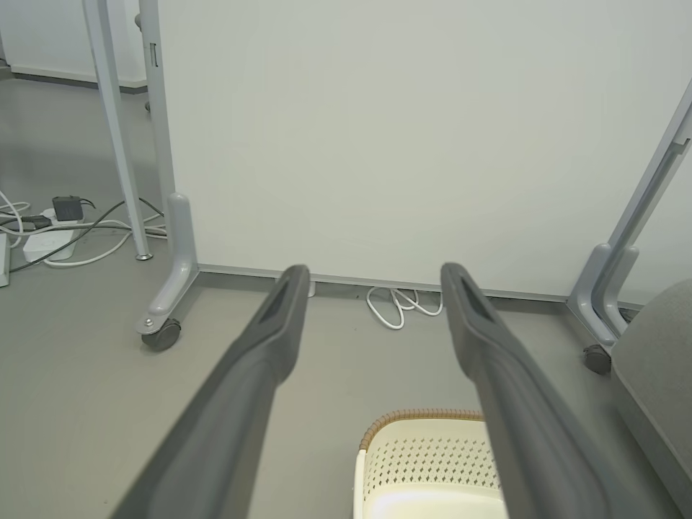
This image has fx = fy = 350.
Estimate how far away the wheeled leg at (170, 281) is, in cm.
68.6
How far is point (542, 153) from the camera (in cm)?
70.7
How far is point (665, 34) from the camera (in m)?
0.61
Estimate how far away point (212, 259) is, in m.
0.79
